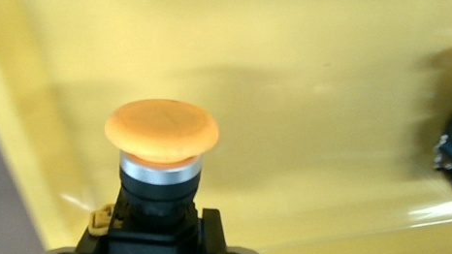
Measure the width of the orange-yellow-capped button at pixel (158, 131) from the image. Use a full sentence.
From the image, the width of the orange-yellow-capped button at pixel (158, 131) is estimated at 39 mm.
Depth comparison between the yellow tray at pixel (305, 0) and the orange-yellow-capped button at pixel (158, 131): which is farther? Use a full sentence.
Of the yellow tray at pixel (305, 0) and the orange-yellow-capped button at pixel (158, 131), the more remote from the camera is the yellow tray.
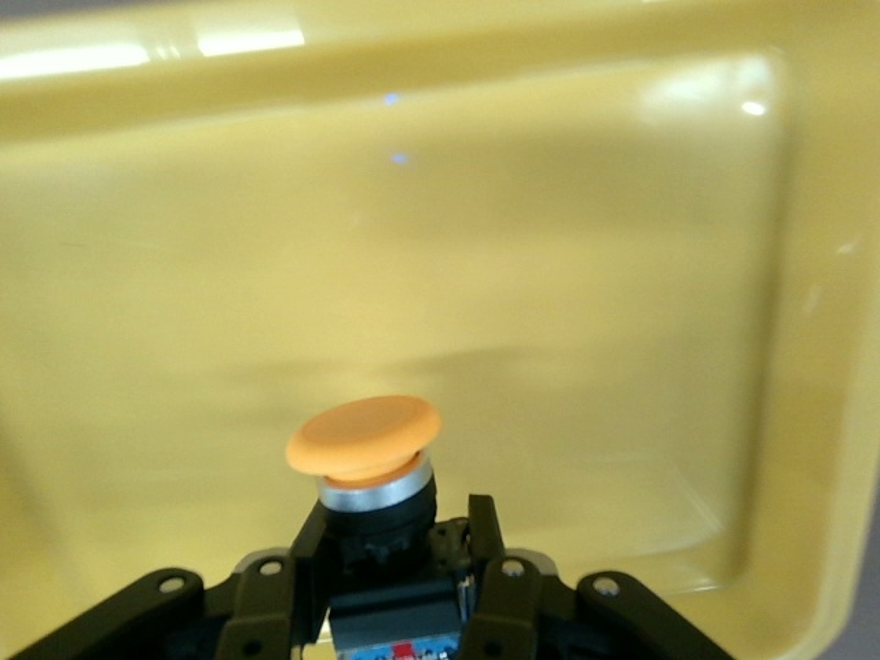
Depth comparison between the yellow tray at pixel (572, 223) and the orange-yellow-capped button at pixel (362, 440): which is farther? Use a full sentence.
Of the yellow tray at pixel (572, 223) and the orange-yellow-capped button at pixel (362, 440), the more remote from the camera is the yellow tray.
